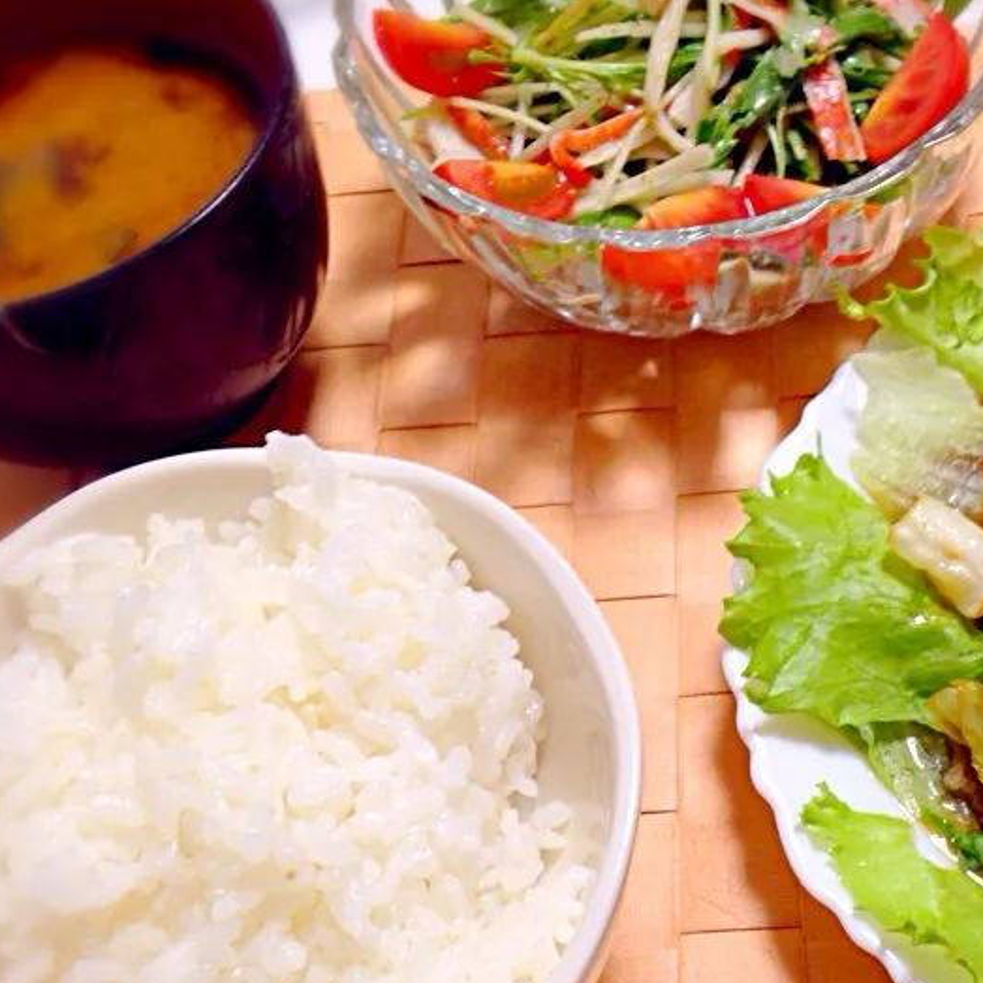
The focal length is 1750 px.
By my estimate, the red tomato slice at pixel [918, 91] is 32 centimetres from the camera.
